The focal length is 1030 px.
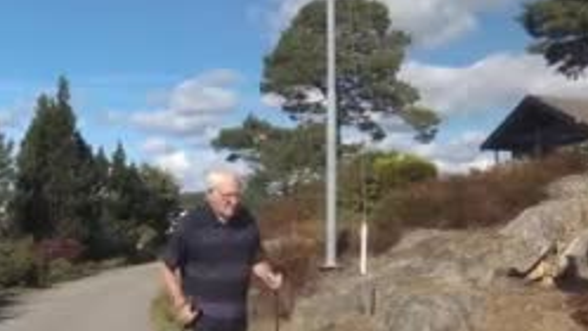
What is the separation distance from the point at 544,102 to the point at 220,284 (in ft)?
112

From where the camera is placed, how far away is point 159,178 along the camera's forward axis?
5737cm

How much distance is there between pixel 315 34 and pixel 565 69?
753 inches

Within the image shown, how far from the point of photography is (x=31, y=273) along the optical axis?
1137 inches

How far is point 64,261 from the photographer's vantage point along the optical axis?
1363 inches

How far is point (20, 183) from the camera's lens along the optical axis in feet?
124

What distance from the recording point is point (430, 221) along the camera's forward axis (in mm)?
16923

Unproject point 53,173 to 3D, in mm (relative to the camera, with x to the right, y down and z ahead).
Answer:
(-9004, 318, 38439)

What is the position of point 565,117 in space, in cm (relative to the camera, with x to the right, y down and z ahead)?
(973, -170, 3769)

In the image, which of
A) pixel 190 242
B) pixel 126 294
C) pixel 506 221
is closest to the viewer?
pixel 190 242

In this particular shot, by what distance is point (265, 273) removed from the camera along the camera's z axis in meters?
7.55

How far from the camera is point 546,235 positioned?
42.7 ft

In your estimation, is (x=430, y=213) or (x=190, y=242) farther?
(x=430, y=213)

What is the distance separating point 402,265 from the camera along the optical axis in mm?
14243

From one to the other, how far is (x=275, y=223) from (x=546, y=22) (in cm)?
952

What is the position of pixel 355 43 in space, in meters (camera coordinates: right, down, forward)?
(2.69, -5.32, 46.30)

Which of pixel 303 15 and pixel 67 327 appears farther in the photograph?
pixel 303 15

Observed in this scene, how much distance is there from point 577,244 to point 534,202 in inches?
174

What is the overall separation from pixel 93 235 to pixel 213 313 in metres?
33.2

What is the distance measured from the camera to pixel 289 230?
20594 millimetres

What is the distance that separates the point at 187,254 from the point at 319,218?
542 inches

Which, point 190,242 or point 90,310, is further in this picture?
point 90,310

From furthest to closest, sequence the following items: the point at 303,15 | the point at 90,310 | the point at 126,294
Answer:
the point at 303,15 > the point at 126,294 > the point at 90,310
